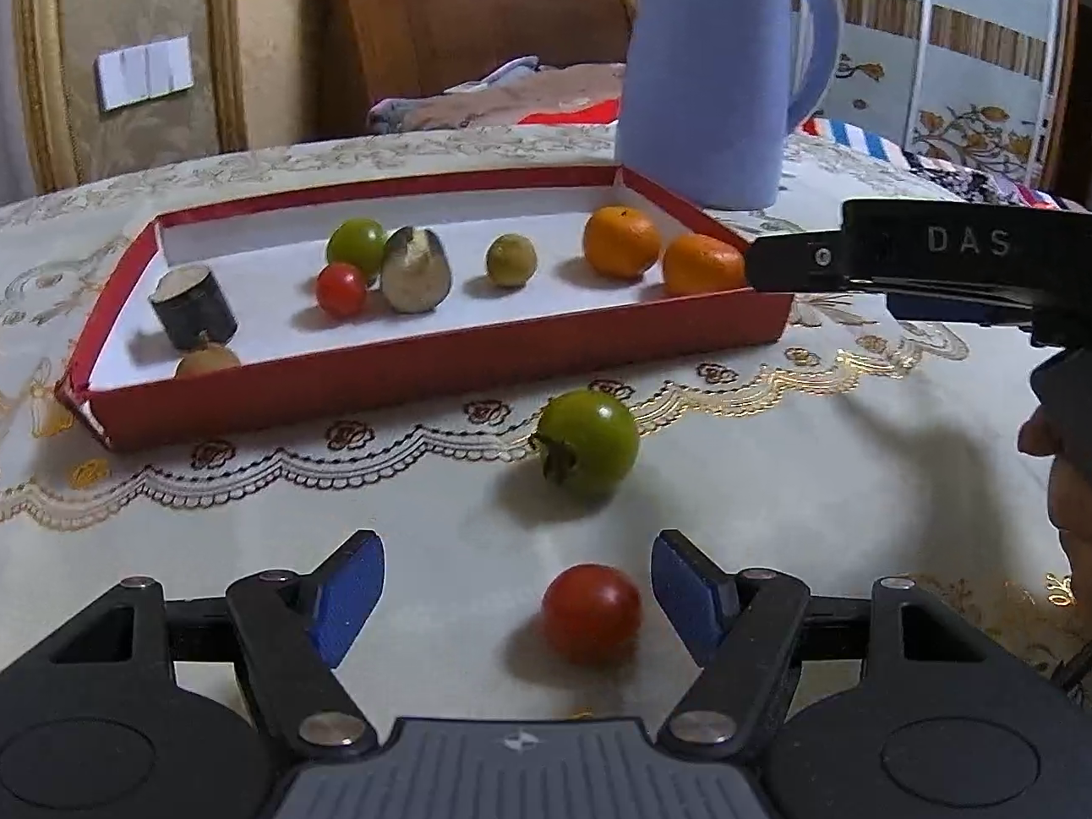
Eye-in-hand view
Estimate how far the red tray at (432, 357) lies from the green tomato at (586, 444) in the physical scene. (Unit: mm)
=> roughly 71 mm
need width of the small red tomato at (340, 289)
(Unit: mm)
=> It measures about 25 mm.
For the green tomato at (586, 444) and the red tray at (432, 357), whose distance to the camera is larger?
=> I'd go with the red tray.
The wooden bed headboard at (456, 24) and the small red tomato at (340, 289): which one is nearer to the camera?
=> The small red tomato is closest.
Distance of the cream embroidered tablecloth at (777, 506) from the lens, in mm?
=> That's 207 mm.
